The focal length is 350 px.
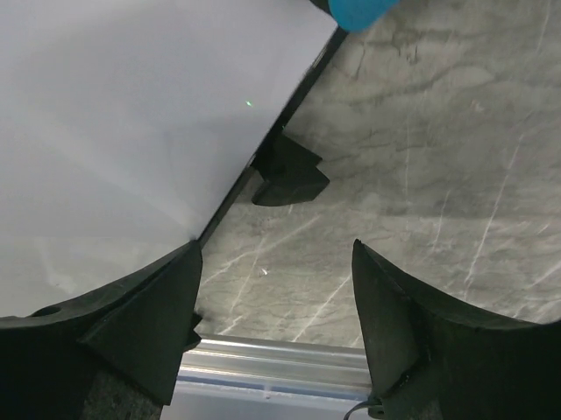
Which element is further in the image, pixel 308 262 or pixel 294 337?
pixel 294 337

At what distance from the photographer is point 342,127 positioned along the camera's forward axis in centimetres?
14.2

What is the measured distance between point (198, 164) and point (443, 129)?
10.5cm

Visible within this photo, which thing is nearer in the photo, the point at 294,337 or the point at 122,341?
the point at 122,341

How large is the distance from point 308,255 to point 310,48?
0.353 ft

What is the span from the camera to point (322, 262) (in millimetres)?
192

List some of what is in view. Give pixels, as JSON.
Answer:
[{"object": "small blue eraser", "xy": [354, 11]}]

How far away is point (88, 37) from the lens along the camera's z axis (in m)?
0.124

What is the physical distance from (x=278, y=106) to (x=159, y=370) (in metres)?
0.101

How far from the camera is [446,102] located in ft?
0.430

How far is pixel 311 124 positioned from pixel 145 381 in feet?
0.352

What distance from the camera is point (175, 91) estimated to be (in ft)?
0.440

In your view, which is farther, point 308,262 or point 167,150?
point 308,262

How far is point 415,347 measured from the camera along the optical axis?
75 millimetres

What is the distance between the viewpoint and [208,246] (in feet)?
0.634

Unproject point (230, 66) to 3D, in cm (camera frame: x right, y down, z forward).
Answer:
(-2.1, -5.3, 12.7)

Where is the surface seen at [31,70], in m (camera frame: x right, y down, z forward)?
(-0.099, -0.053, 0.132)

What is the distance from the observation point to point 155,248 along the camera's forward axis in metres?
0.189
